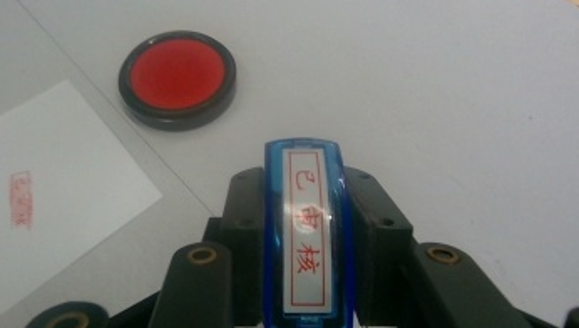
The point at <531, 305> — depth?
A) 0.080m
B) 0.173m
B
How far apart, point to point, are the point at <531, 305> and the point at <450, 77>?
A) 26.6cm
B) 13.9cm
B
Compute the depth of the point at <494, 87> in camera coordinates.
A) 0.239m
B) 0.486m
A
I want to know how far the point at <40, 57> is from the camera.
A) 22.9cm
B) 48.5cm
A
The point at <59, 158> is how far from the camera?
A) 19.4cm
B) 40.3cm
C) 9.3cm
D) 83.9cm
A
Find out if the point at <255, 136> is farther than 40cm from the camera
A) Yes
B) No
B
